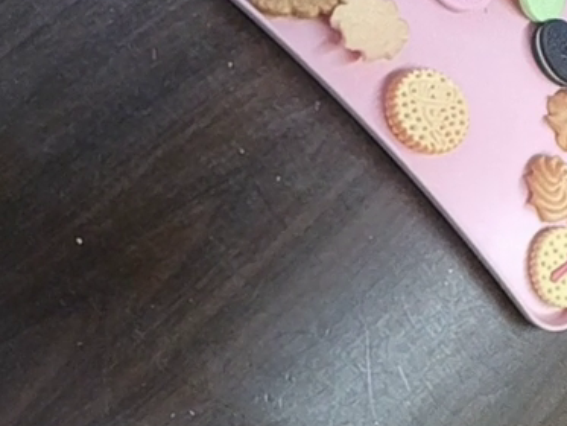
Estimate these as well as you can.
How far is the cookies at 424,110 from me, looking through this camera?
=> 26.5cm
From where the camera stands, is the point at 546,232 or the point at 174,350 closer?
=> the point at 174,350
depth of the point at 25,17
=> 23.7cm
